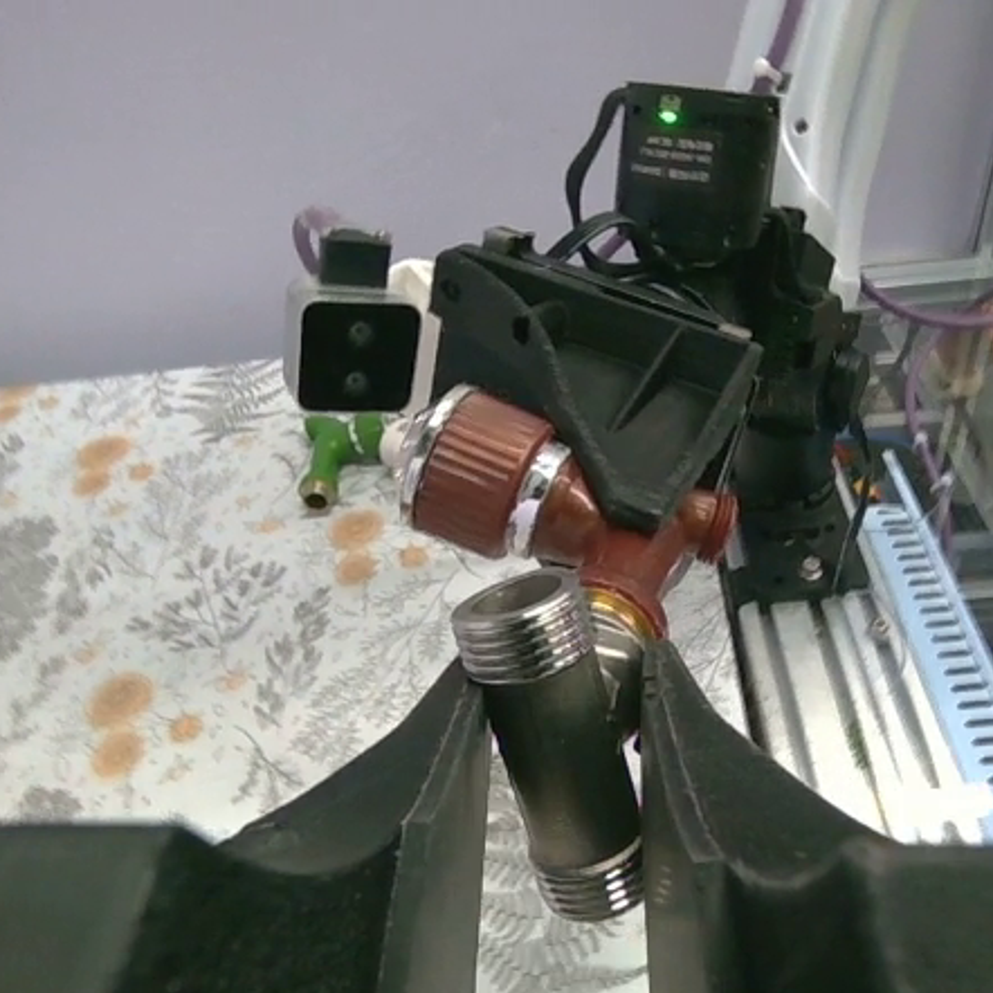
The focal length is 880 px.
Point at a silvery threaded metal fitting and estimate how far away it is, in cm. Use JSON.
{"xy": [522, 634], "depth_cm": 11.8}
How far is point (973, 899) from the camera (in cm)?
3.3
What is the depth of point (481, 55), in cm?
67.6
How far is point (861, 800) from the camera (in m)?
0.43
